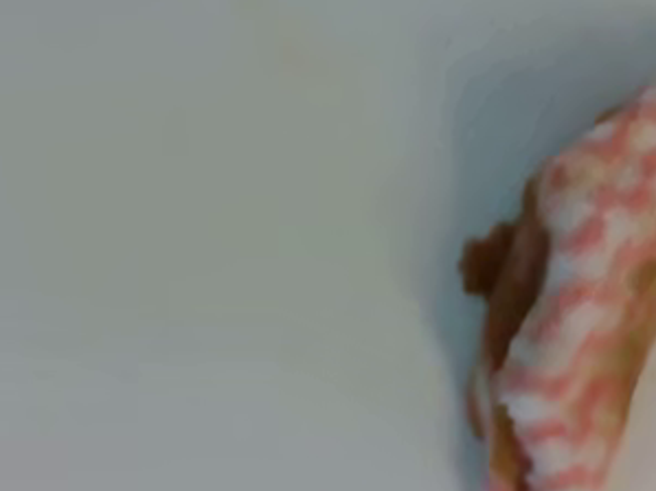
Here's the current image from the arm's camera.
1. Next: point (575, 261) or point (626, 29), which is closer to the camera? Return JSON.
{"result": "point (575, 261)"}
2. How far does the camera sit from point (161, 209)? Answer in cm. Return JSON.
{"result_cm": 37.1}
3. depth of point (110, 375)
Answer in cm. Return JSON.
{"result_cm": 36.2}
4. Please report the distance between the lens and point (178, 108). Answer in cm. Return JSON.
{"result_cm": 37.7}
5. I want to know how far point (488, 16) is from the camera. Answer in cm. Return JSON.
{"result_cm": 38.7}
6. How far into the scene is point (257, 196), counting from the camera? Answer in cm. Return JSON.
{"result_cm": 37.4}
